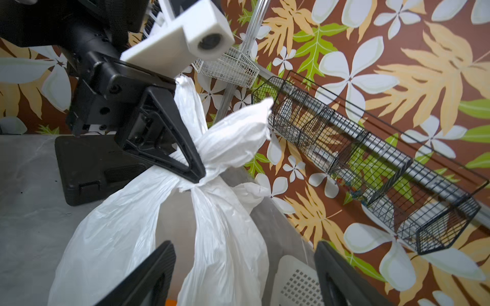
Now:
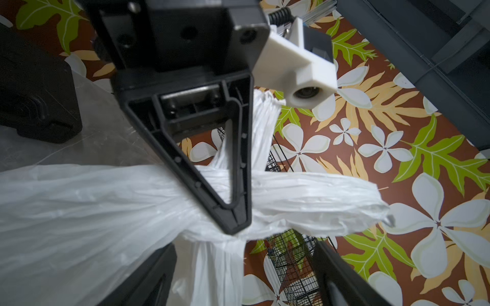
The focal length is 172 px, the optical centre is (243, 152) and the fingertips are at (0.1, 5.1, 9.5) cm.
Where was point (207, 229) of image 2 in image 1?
[185, 184]
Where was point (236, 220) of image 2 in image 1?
[195, 175]
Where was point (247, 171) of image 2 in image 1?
[187, 145]
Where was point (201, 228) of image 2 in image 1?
[182, 184]
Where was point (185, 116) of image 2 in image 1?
[146, 136]
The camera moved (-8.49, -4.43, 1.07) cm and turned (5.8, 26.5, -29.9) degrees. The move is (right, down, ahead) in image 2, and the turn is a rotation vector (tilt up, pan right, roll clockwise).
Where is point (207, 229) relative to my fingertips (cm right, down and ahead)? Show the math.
Same point in image 1: (185, 184)
Lens distortion: small
Corrected for the turn = (185, 184) rotated by (-5.8, -26.5, 29.9) degrees = (53, 145)
Shift in x = 53 - 207 = -154 px
Pixels from centre = 53 - 243 = -190 px
Depth = (focal length × move right - pixels from centre × move ahead) / shift = (172 × (-8.49) - (-190) × 1.07) / (-154) = (-1460.28 - (-203.3)) / (-154) = -1256.98 / (-154) = 8.2 cm
Right of the camera ≈ -1.7 cm
Down from the camera ≈ 3.4 cm
Offset = (right, down, depth) - fingertips = (-1.7, 3.4, 8.2) - (0.1, 5.1, 9.5) = (-1.8, -1.7, -1.3) cm
Between the fingers? no
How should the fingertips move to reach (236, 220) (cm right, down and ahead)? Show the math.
Same point in image 1: (195, 175)
Lens distortion: small
Corrected for the turn = (195, 175) rotated by (-5.8, -26.5, 29.9) degrees = (77, 141)
Shift in x = 77 - 236 = -159 px
Pixels from centre = 77 - 243 = -166 px
Depth = (focal length × move right - pixels from centre × move ahead) / shift = (172 × (-8.49) - (-166) × 1.07) / (-159) = (-1460.28 - (-177.62)) / (-159) = -1282.66 / (-159) = 8.1 cm
Right of the camera ≈ -0.4 cm
Down from the camera ≈ 3.0 cm
Offset = (right, down, depth) - fingertips = (-0.4, 3.0, 8.1) - (0.1, 5.1, 9.5) = (-0.5, -2.1, -1.4) cm
Between the fingers? no
